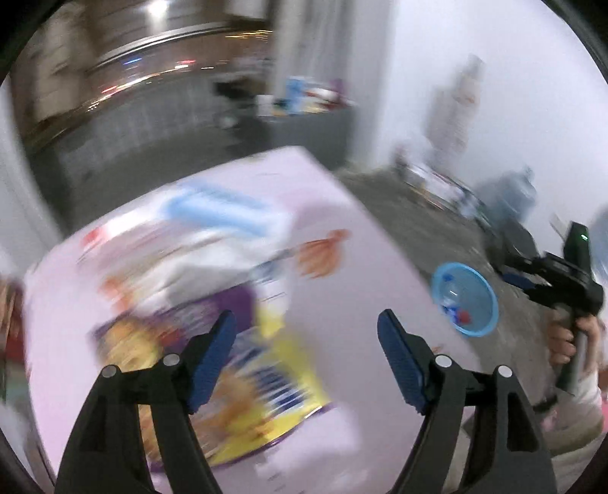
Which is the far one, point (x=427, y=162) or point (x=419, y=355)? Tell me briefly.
Farther: point (x=427, y=162)
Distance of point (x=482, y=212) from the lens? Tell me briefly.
I'd estimate 1.144 m.
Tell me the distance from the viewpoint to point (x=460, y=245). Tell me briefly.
I'd say 1.024 m.
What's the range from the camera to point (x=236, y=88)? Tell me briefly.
1.329 m or so.
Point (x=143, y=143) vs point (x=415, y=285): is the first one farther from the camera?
yes
